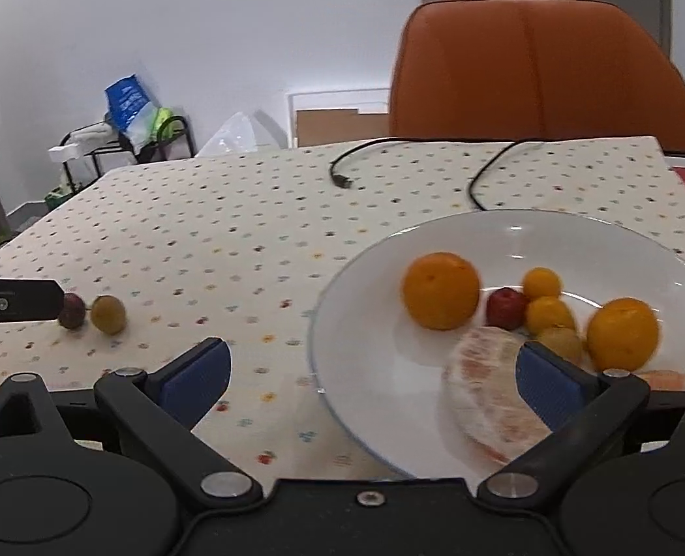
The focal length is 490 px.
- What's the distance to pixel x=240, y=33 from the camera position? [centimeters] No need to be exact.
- Around 166cm.
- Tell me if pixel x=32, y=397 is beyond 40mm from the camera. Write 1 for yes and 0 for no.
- 1
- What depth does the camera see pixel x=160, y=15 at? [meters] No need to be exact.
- Around 1.68m.
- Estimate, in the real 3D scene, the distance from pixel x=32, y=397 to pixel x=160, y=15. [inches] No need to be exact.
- Around 81in.
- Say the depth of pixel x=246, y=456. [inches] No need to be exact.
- Around 8in.
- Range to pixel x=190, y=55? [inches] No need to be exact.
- Around 69in.
